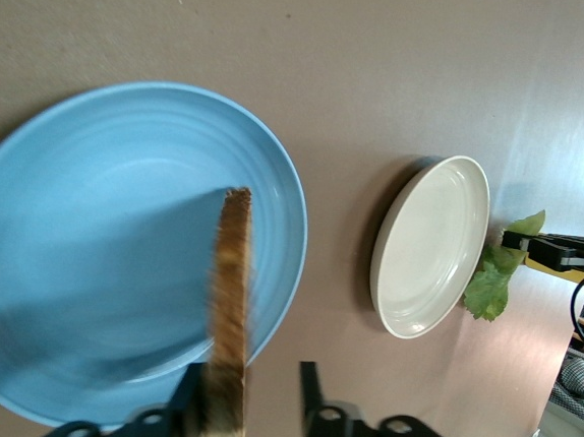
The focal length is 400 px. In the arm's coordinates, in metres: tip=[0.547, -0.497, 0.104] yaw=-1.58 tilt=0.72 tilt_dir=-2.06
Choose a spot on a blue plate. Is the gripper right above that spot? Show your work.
Blue plate: pixel (83, 243)
Going straight down, the gripper lands at: (155, 287)
Offset right in the image: about -0.034 m
Offset up in the image: about 0.039 m
Image right, in the arm's axes = (cos(yaw), sin(yaw)) = (cos(-1.58), sin(-1.58)) = (-0.009, -1.000)
Image up, in the arm's axes = (-sin(yaw), cos(yaw)) = (1.000, -0.009)
Move = offset right * image right + offset up * image up = -0.034 * (-0.009, -1.000) + 0.039 * (1.000, -0.009) = (0.039, 0.034) m
New position = tip + move = (0.547, -0.497) + (0.039, 0.034) = (0.586, -0.463) m
Length of the move = sqrt(0.039^2 + 0.034^2) = 0.052 m
Lined up (within 0.02 m)? 0.052 >= 0.02, so no
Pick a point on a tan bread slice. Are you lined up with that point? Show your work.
Tan bread slice: pixel (228, 323)
Going straight down, the gripper lands at: (155, 287)
Offset right in the image: about -0.008 m, after correcting for the viewing angle (in raw pixels, the point is right of the landing spot)
Offset up in the image: about 0.033 m, after correcting for the viewing angle (in raw pixels, the point is below the landing spot)
Image right, in the arm's axes = (cos(yaw), sin(yaw)) = (cos(-1.58), sin(-1.58)) = (-0.009, -1.000)
Image up, in the arm's axes = (-sin(yaw), cos(yaw)) = (1.000, -0.009)
Move = offset right * image right + offset up * image up = -0.008 * (-0.009, -1.000) + 0.033 * (1.000, -0.009) = (0.033, 0.008) m
New position = tip + move = (0.547, -0.497) + (0.033, 0.008) = (0.580, -0.489) m
Length of the move = sqrt(0.033^2 + 0.008^2) = 0.034 m
Lined up (within 0.02 m)? 0.034 >= 0.02, so no
